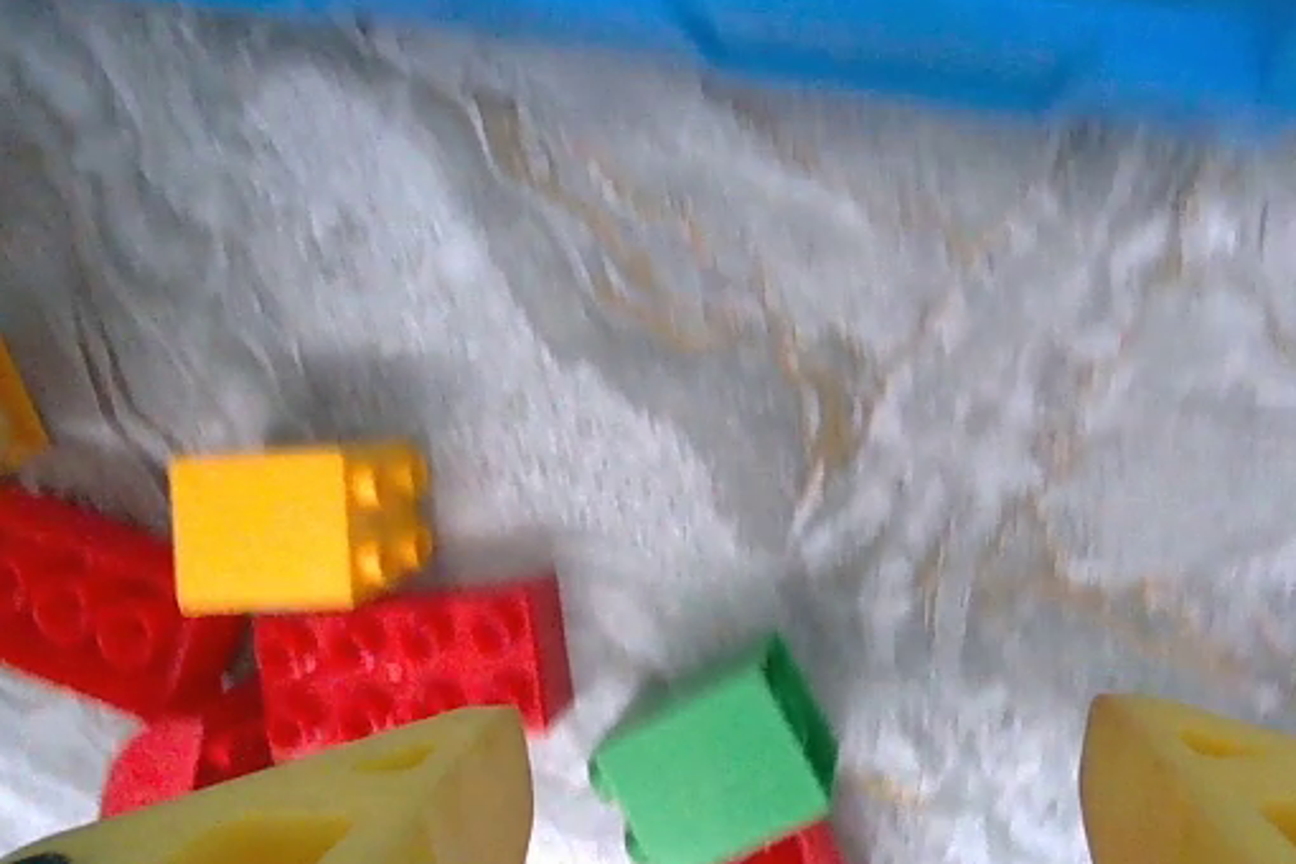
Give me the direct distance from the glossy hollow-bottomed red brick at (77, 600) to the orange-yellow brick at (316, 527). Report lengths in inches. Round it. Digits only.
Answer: 3
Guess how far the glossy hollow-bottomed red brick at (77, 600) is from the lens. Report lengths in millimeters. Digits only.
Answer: 219
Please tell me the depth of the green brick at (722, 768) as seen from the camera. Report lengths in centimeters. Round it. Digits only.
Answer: 19
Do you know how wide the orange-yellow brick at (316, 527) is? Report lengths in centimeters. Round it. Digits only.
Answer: 3
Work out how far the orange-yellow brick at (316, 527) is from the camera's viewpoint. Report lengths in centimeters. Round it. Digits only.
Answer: 20
